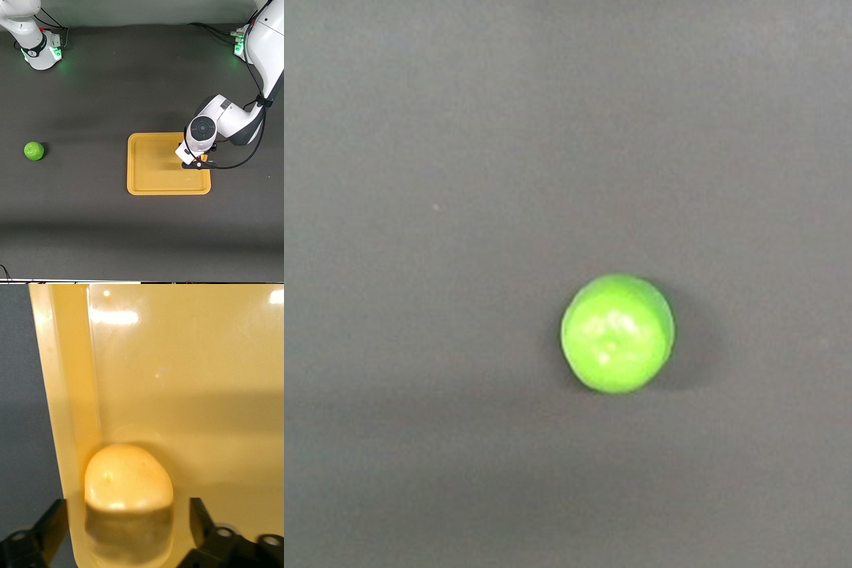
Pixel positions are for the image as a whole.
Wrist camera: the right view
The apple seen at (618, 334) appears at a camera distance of 51.1 centimeters.
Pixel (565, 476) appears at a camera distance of 60.5 centimeters.
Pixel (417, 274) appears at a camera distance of 59.6 centimeters.
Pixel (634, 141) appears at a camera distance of 55.3 centimeters.
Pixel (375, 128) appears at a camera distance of 58.2 centimeters.
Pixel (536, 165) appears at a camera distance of 56.8 centimeters.
